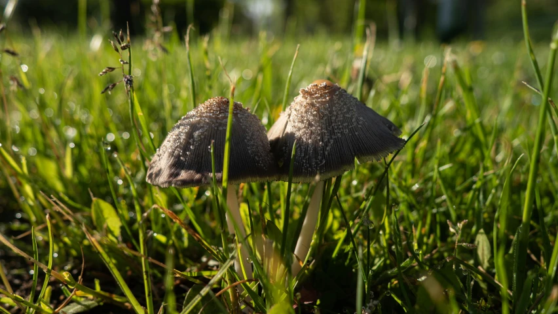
Prompt: Let me know the depth of the white mushroom stem seen at (307,229).
A) 17.5 cm B) 6.0 cm C) 10.2 cm D) 29.9 cm
Response: A

Prompt: Need depth of the blade of grass seen at (287,204) from the camera.
A) 9.7 cm B) 15.0 cm
Response: B

Prompt: Find which of point (50,166) and the broad green leaf seen at (105,217) lies farther from the camera.
A) point (50,166) B) the broad green leaf seen at (105,217)
Response: A

Prompt: The broad green leaf seen at (105,217) from the white mushroom stem seen at (307,229), distance?
A) 23.4 cm B) 7.7 cm C) 13.5 cm D) 4.5 cm
Response: B

Prompt: what is distance of point (344,159) to the camera
A) 15.7 cm B) 33.3 cm C) 7.4 cm D) 3.5 cm
Response: A

Prompt: Where along the depth axis is point (325,112), counting from the camera?
A) 9.1 cm B) 16.3 cm
Response: B

